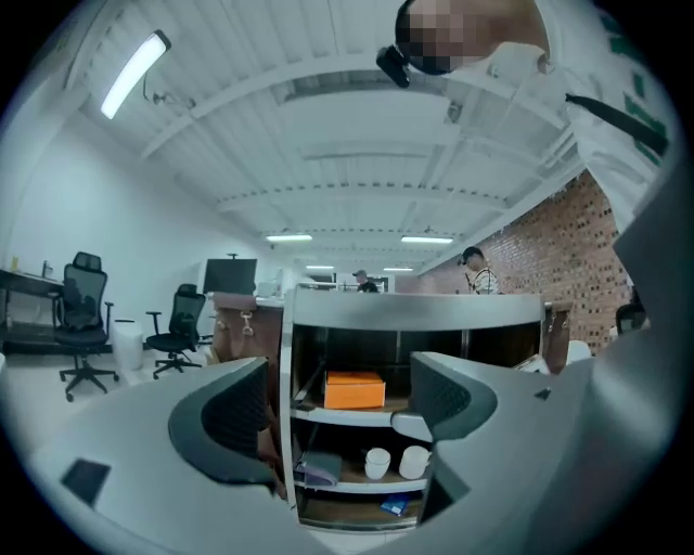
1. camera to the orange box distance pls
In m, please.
It's 0.38 m away.
